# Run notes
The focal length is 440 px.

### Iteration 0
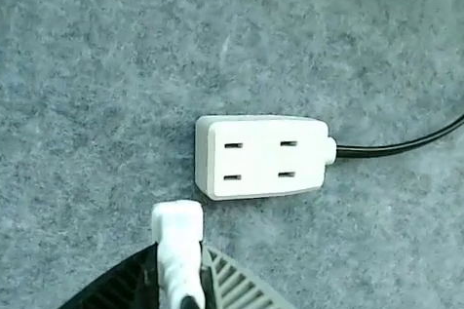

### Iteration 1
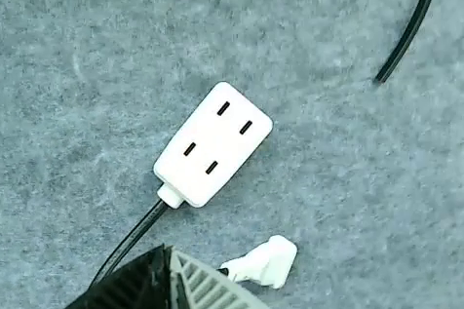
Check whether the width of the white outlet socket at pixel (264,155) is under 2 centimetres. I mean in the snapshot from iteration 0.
no
